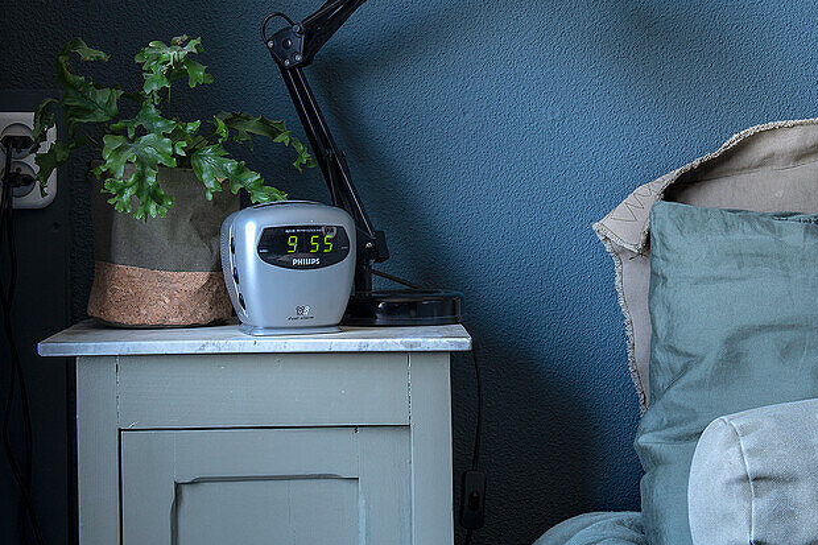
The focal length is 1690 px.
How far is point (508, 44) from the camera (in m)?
1.814
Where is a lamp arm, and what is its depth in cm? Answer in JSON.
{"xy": [318, 34], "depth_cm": 167.8}
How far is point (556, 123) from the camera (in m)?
1.817
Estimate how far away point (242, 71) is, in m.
1.788
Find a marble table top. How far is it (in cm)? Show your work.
Location: (247, 343)
Edges: (38, 343), (469, 339)
Size in pixels = sqrt((469 - 38)^2 + (343 - 339)^2) = 431 px
Actual size: about 37.6 cm
Distance from the camera = focal length * actual size / size in pixels = 1690 * 37.6 / 431 = 147.4 cm
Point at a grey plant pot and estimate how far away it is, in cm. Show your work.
Location: (161, 259)
Edges: (115, 325), (217, 193)
Size in pixels = sqrt((217 - 115)^2 + (325 - 193)^2) = 167 px
Actual size: about 15.4 cm
Distance from the camera = focal length * actual size / size in pixels = 1690 * 15.4 / 167 = 155.8 cm
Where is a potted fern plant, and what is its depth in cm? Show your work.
Location: (156, 184)
Edges: (135, 56), (185, 326)
Size in pixels = sqrt((185 - 135)^2 + (326 - 56)^2) = 275 px
Actual size: about 25.4 cm
Distance from the camera = focal length * actual size / size in pixels = 1690 * 25.4 / 275 = 156.1 cm
